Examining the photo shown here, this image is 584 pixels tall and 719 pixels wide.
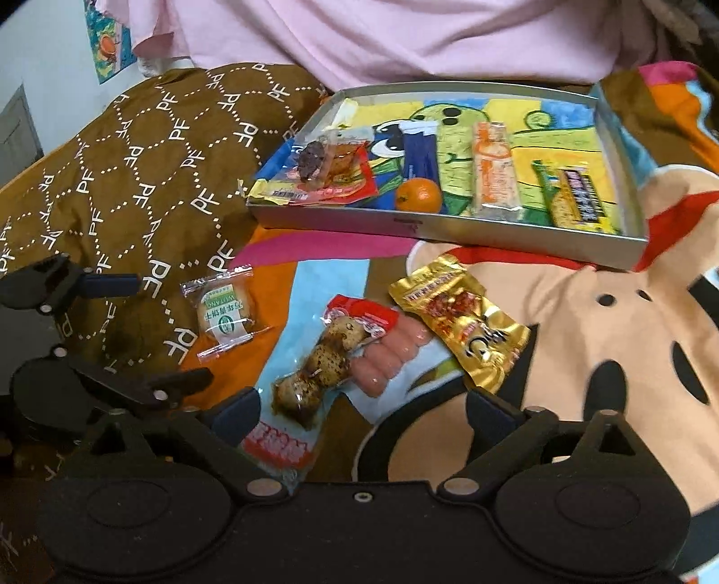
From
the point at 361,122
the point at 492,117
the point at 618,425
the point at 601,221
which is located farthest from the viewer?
the point at 361,122

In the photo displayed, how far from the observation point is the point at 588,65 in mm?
315

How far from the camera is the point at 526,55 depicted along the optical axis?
0.34 metres

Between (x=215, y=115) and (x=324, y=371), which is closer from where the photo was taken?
(x=324, y=371)

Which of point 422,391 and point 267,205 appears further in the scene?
point 267,205

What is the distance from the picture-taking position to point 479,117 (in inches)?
13.16

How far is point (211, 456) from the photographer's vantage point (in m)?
0.06

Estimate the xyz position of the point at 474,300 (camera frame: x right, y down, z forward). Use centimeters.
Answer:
(7.8, -0.6, 22.8)

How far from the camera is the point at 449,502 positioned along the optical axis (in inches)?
2.07

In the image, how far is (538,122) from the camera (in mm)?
305

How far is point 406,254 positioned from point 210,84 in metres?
0.38

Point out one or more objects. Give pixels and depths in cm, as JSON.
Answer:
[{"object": "cartoon-print sheet", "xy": [606, 337], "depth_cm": 17.1}, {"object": "small orange", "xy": [419, 195], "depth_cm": 23.4}, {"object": "wrapped biscuit", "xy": [224, 309], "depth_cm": 25.0}, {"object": "grey tray", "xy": [449, 231], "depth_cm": 23.9}, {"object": "gold packet", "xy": [463, 321], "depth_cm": 21.8}]

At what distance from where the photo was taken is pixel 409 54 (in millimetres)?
382

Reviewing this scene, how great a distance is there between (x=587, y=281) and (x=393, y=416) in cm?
16.4

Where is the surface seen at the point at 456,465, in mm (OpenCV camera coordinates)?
(50, 85, 164)

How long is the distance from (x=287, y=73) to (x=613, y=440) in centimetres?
51.5

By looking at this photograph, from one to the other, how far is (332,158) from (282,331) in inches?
7.35

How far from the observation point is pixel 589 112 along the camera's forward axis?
0.28 meters
